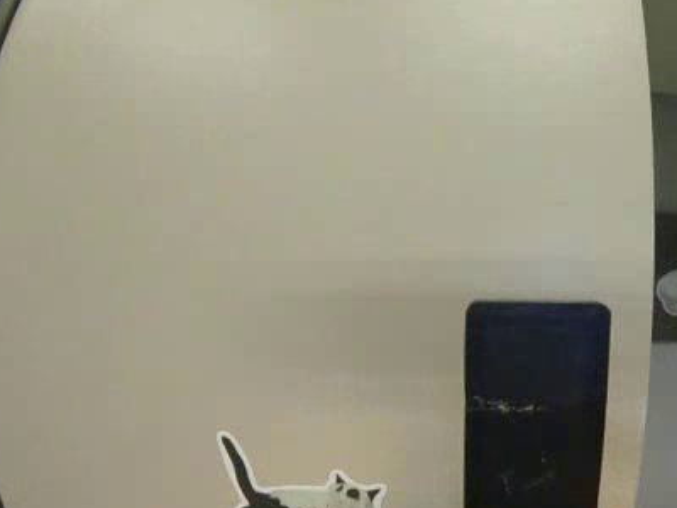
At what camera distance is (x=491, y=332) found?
123 millimetres

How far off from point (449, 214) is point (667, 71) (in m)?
0.31

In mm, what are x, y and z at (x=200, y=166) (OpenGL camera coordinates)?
(-43, 30, -162)

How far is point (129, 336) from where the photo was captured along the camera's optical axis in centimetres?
16.8

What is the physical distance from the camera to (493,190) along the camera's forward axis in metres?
0.14

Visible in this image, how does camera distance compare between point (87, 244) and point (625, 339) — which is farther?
point (87, 244)

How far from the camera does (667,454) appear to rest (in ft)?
1.21

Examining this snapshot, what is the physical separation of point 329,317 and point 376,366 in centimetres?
2.0

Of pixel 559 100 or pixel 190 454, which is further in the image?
pixel 190 454

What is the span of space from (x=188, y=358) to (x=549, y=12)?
0.16m

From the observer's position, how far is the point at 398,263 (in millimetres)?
143

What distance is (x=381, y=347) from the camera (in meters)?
0.14

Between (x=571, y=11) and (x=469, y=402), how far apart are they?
0.13 meters

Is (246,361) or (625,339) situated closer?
(625,339)

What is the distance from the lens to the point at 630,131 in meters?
0.12

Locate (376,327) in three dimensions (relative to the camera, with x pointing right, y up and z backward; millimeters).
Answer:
(10, -22, -144)

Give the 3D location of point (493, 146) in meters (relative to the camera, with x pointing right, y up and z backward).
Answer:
(0.040, 0.033, -0.136)

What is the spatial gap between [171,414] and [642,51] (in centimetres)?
18.8

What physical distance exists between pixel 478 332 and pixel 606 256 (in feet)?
0.13

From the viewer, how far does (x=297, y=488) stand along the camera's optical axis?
0.496 ft

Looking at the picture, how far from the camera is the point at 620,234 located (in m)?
0.12
